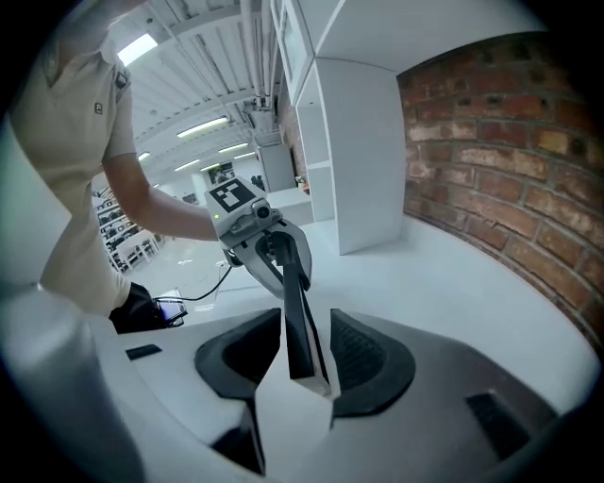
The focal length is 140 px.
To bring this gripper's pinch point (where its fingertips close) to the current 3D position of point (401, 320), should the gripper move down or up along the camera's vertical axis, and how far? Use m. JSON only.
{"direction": "down", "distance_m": 0.091}

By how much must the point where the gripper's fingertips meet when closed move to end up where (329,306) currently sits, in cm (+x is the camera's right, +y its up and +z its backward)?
(6.1, -8.1, -17.1)

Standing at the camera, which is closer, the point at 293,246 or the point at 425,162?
the point at 293,246

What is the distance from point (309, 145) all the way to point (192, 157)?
4923 millimetres

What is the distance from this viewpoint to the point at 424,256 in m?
0.327

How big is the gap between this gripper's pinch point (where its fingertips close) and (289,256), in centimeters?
11.6

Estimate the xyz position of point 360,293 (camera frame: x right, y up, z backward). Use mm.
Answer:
(121, -113, -286)

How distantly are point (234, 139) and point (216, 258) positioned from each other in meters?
3.557

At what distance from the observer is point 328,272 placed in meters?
0.367

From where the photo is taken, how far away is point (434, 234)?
302 millimetres

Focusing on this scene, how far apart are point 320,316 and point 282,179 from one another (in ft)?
8.296

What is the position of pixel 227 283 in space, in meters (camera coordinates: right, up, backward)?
(-0.229, -0.127, -0.390)

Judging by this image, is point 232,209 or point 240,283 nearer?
point 232,209

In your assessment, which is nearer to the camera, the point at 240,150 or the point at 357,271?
the point at 357,271

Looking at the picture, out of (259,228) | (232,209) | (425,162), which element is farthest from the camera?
(425,162)

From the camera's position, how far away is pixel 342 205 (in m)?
0.346

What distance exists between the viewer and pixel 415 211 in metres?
0.428

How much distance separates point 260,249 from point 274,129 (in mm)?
4982

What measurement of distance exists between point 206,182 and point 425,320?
5218mm

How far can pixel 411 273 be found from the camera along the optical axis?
293 mm

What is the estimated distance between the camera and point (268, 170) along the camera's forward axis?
2.297m

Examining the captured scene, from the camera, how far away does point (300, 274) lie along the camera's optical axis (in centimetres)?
17.0

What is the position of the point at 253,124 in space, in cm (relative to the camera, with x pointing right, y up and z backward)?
(-142.2, 330.8, -320.9)

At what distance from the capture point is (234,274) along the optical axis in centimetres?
42.8

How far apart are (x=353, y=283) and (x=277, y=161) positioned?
2544 millimetres

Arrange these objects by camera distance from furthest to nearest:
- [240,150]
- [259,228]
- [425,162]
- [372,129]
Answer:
[240,150]
[425,162]
[372,129]
[259,228]

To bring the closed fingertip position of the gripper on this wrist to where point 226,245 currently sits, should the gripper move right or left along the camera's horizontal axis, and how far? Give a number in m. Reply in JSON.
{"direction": "left", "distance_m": 0.103}
